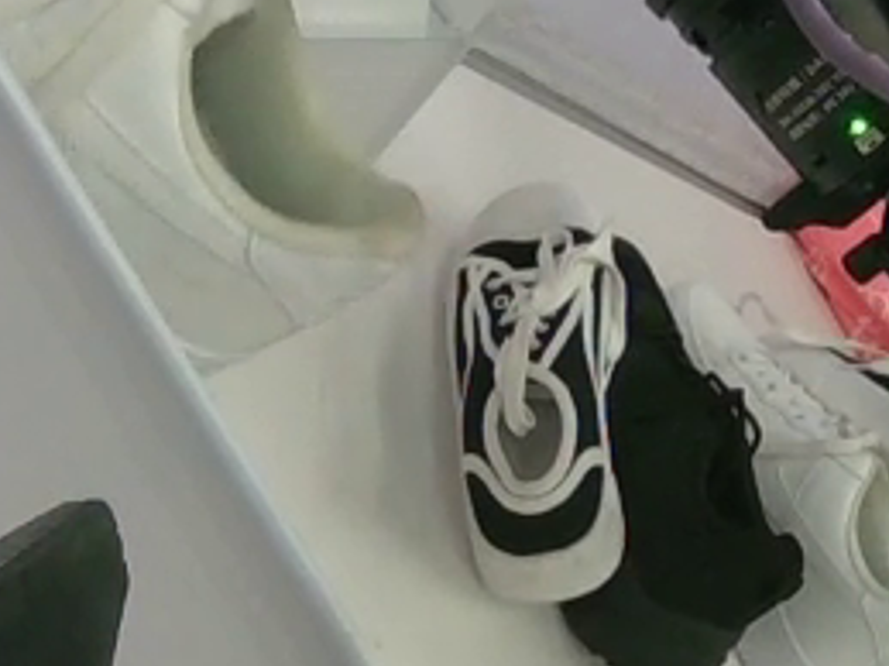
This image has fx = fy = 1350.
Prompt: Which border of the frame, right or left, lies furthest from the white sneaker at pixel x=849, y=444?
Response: left

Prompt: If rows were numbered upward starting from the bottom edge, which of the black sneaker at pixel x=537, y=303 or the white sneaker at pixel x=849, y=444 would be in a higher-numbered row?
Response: the black sneaker

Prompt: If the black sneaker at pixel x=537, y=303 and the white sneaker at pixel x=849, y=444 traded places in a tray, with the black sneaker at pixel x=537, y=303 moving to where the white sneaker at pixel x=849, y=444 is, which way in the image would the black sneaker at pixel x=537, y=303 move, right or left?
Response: right

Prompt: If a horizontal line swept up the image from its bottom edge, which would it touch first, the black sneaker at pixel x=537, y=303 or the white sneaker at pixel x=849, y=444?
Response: the white sneaker

